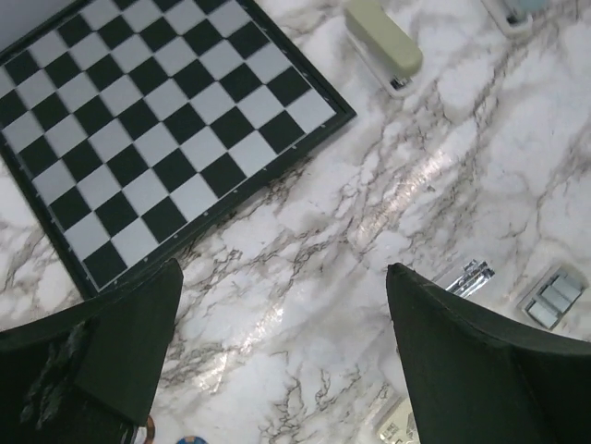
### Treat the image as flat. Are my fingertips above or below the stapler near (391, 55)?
Below

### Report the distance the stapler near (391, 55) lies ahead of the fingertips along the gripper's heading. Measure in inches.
10.0

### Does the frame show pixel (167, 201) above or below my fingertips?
Above

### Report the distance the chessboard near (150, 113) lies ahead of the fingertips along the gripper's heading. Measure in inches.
9.7

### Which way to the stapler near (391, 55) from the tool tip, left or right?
right

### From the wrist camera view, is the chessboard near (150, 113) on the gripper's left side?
Yes

